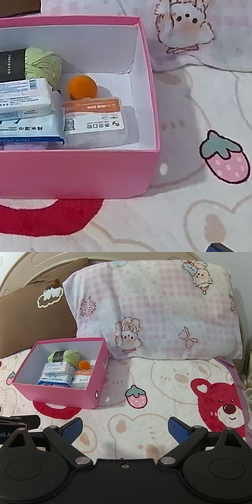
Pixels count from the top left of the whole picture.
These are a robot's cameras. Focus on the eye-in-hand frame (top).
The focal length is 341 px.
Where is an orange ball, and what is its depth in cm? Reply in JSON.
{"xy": [83, 87], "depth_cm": 44.0}
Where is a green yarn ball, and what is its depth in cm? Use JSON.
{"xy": [18, 67], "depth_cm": 41.2}
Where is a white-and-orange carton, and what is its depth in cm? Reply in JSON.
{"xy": [95, 119], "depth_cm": 42.0}
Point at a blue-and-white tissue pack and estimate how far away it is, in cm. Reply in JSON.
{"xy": [13, 133], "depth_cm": 38.2}
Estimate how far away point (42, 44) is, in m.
0.44
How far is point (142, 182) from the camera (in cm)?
36.6
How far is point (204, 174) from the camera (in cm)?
41.7
